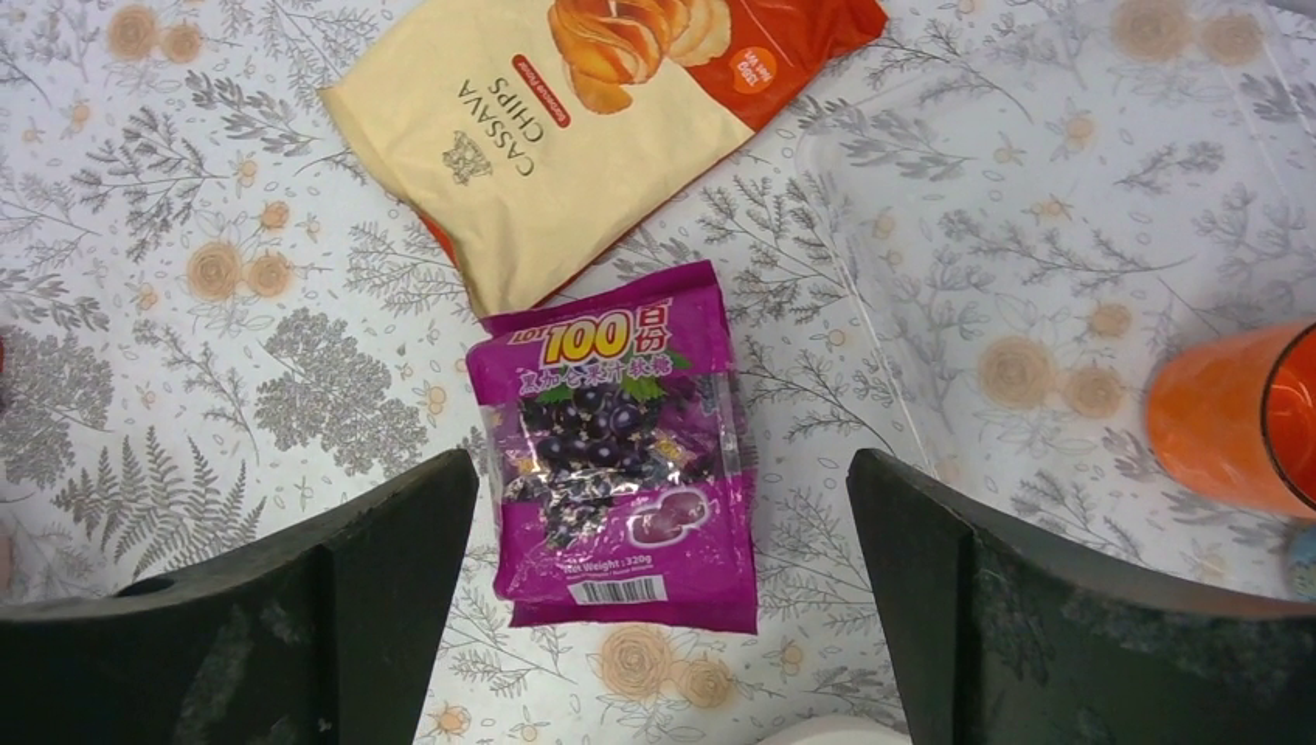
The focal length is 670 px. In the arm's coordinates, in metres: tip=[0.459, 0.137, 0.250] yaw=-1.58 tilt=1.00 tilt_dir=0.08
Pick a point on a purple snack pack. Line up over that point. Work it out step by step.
Purple snack pack: pixel (601, 371)
Where the gripper would land: (715, 459)
Gap right in the image: about -0.053 m
Gap up in the image: about 0.042 m
Image right, in the arm's axes = (cos(yaw), sin(yaw)) = (cos(-1.58), sin(-1.58)) = (-0.009, -1.000)
Image up, in the arm's axes = (-sin(yaw), cos(yaw)) = (1.000, -0.009)
Move = gap right * image right + gap up * image up = -0.053 * (-0.009, -1.000) + 0.042 * (1.000, -0.009) = (0.042, 0.053) m
New position = tip + move = (0.459, 0.137) + (0.042, 0.053) = (0.501, 0.190) m
Length of the move = sqrt(0.042^2 + 0.053^2) = 0.068 m
Lined up to begin with (within 0.02 m)? 0.068 >= 0.02, so no
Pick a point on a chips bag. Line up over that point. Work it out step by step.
Chips bag: pixel (533, 115)
Where the gripper would land: (715, 459)
Gap right in the image: about -0.106 m
Gap up in the image: about 0.198 m
Image right, in the arm's axes = (cos(yaw), sin(yaw)) = (cos(-1.58), sin(-1.58)) = (-0.009, -1.000)
Image up, in the arm's axes = (-sin(yaw), cos(yaw)) = (1.000, -0.009)
Move = gap right * image right + gap up * image up = -0.106 * (-0.009, -1.000) + 0.198 * (1.000, -0.009) = (0.199, 0.104) m
New position = tip + move = (0.459, 0.137) + (0.199, 0.104) = (0.658, 0.241) m
Length of the move = sqrt(0.199^2 + 0.104^2) = 0.225 m
Lined up to begin with (within 0.02 m)? 0.225 >= 0.02, so no
